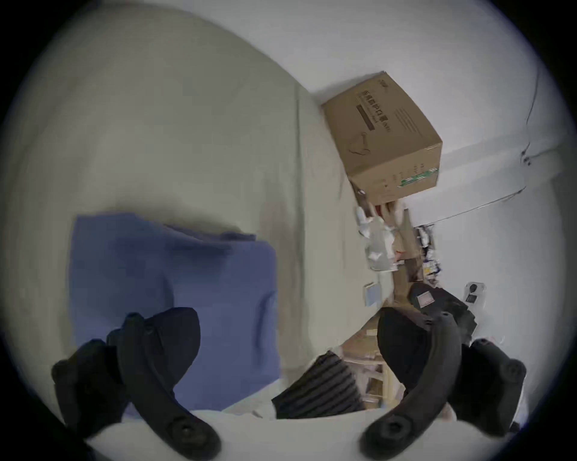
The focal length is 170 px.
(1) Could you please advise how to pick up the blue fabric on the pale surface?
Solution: Please pinch it gently at an edge or corner and lift it slowly so it doesn't bunch up.
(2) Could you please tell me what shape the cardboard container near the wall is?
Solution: A rectangular box.
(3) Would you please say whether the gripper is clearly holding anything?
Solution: No, the gripper does not appear to be clearly holding anything, though its left side is in front of the blue fabric.
(4) Identify whichever of the spot located at 171,274 and the spot at pixel 246,163 lies farther from the camera.
Solution: The spot at pixel 246,163
(5) Is the spot at pixel 297,207 further away from the camera than the spot at pixel 232,187? Write 1 for yes and 0 for no.
Solution: 1
